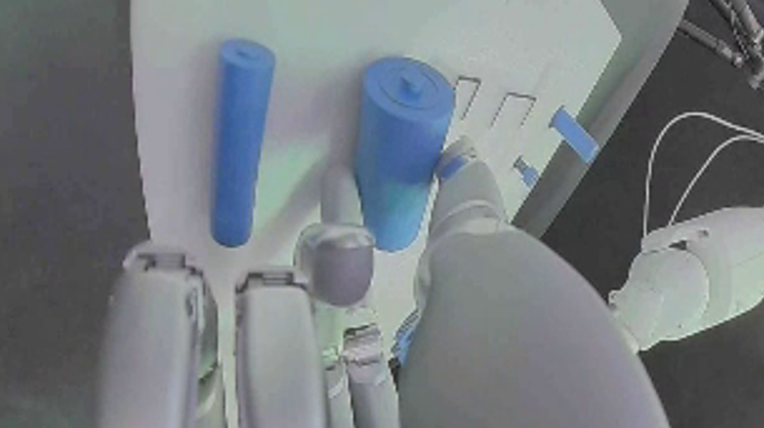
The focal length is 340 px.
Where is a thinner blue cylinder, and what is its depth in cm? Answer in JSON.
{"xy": [239, 136], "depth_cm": 7.6}
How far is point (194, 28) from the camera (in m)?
0.06
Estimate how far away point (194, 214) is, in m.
0.09
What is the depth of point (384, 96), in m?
0.11
